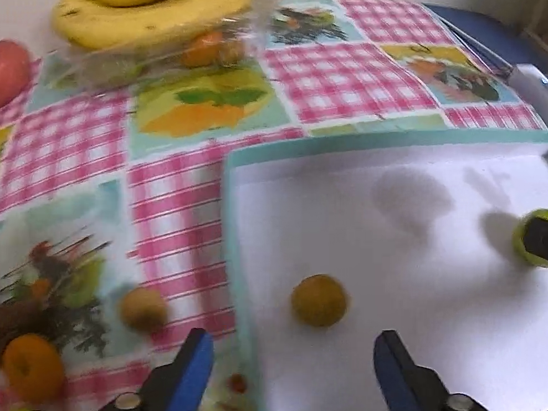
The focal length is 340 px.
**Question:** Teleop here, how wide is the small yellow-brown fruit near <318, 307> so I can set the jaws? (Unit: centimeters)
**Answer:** 2.8 cm.

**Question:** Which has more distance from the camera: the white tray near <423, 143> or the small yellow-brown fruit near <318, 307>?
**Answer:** The white tray.

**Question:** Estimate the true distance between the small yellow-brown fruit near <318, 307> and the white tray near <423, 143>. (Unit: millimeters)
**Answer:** 133 mm.

